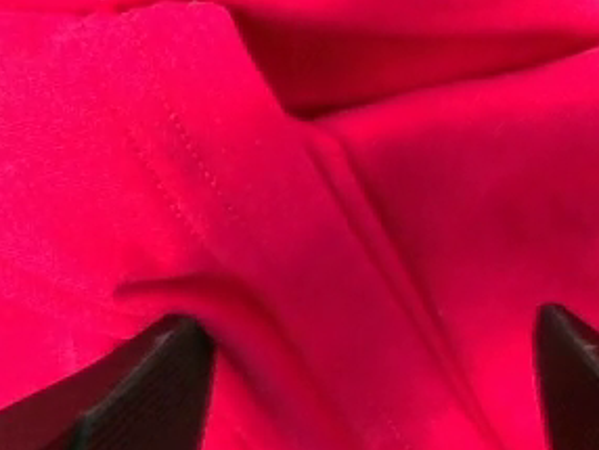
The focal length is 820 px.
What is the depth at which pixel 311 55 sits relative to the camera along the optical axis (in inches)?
5.46

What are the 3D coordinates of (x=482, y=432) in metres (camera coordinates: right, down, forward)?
(0.037, 0.042, 0.162)

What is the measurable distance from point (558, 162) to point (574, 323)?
29 mm

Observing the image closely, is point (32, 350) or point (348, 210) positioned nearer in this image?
point (348, 210)

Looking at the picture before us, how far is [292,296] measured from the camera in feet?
0.461

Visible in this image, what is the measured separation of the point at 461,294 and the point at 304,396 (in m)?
0.035

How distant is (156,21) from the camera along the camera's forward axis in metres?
0.127

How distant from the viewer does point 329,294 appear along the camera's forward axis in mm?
142

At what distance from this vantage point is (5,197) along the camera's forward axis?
0.131m

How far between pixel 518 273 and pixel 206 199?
60mm

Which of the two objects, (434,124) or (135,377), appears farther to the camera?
(434,124)

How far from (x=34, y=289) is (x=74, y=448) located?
0.061m

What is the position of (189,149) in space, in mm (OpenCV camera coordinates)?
(-17, -12, 129)

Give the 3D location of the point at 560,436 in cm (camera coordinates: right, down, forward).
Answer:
(4.2, 3.4, 12.9)

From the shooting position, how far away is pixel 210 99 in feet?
0.422

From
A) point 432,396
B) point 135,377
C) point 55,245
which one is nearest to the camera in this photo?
point 135,377

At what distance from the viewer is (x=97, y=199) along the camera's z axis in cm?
13.2

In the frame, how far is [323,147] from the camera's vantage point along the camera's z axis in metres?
0.139

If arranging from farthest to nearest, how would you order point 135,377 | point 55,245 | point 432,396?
point 432,396
point 55,245
point 135,377

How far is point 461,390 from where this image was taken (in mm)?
159

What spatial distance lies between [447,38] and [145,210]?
0.057 m

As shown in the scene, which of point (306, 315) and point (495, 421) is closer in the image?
point (306, 315)
